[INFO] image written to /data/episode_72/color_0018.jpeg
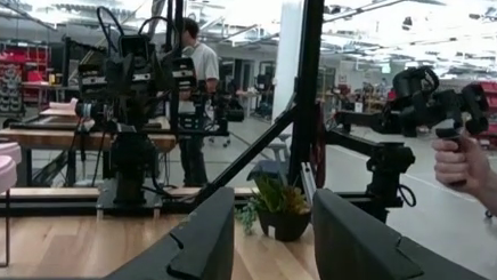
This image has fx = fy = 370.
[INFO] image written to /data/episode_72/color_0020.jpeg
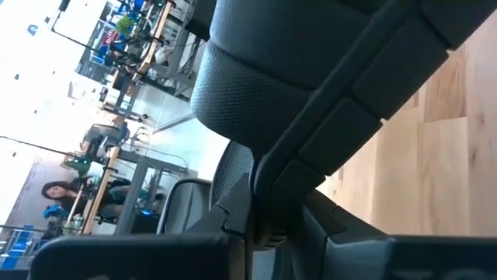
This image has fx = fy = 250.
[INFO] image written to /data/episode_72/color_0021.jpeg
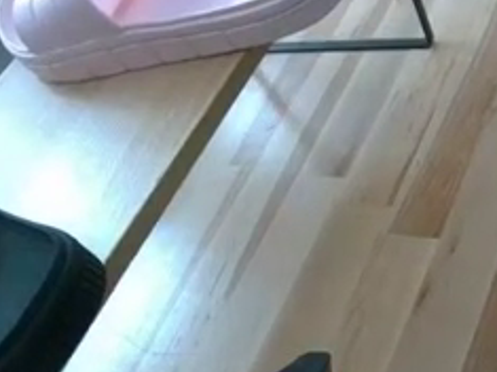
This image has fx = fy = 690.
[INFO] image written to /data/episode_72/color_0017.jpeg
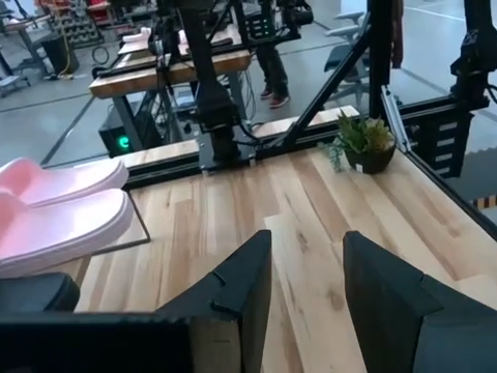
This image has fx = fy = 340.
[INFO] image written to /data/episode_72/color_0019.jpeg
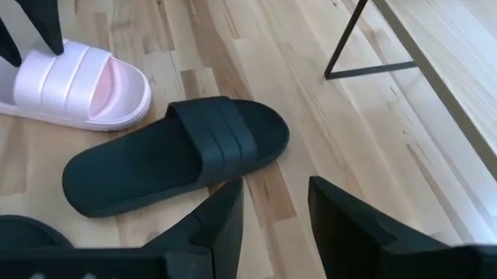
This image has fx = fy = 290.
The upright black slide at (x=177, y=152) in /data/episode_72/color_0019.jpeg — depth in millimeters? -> 306
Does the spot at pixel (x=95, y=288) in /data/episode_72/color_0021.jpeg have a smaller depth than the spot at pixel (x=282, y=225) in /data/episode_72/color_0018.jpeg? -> Yes.
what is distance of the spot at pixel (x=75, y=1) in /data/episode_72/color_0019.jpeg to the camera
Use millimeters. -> 444
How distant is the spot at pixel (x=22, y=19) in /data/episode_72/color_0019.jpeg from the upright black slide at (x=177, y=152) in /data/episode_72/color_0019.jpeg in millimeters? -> 329
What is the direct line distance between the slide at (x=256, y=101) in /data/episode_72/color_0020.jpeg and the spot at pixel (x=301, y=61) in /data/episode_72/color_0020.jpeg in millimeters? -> 16
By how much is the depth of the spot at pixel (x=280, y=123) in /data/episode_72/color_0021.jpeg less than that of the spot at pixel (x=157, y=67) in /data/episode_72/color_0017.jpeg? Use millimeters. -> 1058
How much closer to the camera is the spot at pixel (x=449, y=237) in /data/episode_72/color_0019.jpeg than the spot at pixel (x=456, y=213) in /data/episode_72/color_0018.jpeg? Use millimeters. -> 3554
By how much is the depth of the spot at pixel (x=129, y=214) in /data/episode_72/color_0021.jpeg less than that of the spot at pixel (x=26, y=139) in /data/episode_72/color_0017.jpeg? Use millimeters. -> 3285
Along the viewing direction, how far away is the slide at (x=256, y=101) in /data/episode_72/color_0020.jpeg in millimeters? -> 69
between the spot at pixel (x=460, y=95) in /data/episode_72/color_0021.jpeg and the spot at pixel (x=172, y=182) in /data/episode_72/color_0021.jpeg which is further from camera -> spot at pixel (x=460, y=95) in /data/episode_72/color_0021.jpeg
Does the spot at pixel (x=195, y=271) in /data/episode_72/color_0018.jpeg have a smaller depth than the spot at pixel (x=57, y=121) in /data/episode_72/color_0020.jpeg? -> Yes.
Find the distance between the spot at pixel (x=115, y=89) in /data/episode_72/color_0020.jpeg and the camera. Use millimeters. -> 3699
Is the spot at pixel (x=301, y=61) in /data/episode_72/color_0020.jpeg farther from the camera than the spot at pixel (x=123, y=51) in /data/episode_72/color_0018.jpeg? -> No.
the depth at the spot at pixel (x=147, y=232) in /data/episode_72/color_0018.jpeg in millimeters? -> 660
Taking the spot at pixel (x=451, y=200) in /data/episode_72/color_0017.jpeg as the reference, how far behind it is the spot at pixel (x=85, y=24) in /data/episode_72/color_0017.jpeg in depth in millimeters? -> 4620
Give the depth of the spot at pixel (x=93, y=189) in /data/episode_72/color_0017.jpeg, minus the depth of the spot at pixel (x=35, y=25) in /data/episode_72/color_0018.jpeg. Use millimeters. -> -4605
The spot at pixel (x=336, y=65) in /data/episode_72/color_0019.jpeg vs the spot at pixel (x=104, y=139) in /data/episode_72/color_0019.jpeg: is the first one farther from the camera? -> Yes.
